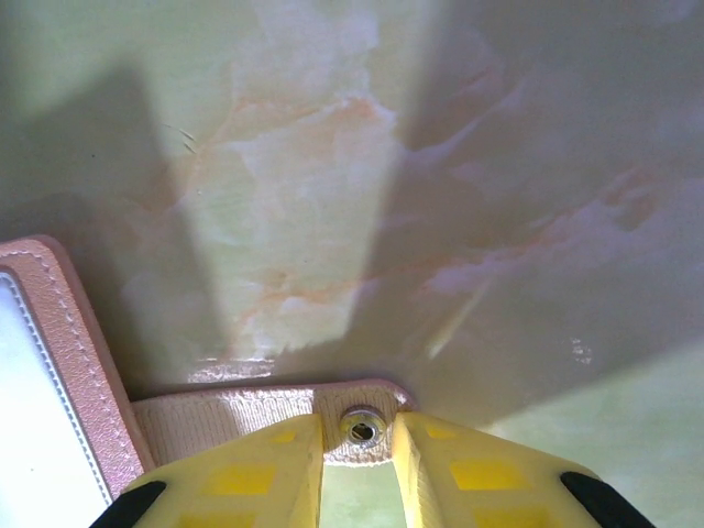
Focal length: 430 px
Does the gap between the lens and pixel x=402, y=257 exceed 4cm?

yes

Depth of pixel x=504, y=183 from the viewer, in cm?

7.5

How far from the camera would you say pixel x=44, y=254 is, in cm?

8.4

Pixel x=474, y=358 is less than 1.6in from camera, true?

no

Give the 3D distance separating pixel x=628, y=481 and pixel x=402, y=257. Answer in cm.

6.8

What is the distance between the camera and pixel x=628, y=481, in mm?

89

